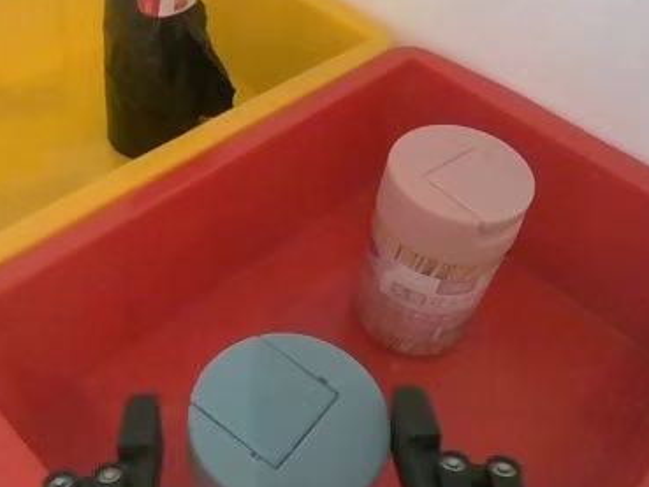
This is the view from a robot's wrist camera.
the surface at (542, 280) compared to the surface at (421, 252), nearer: The surface at (421, 252)
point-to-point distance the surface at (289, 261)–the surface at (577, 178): 120 mm
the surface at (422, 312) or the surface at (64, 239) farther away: The surface at (422, 312)
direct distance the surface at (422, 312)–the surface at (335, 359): 85 mm
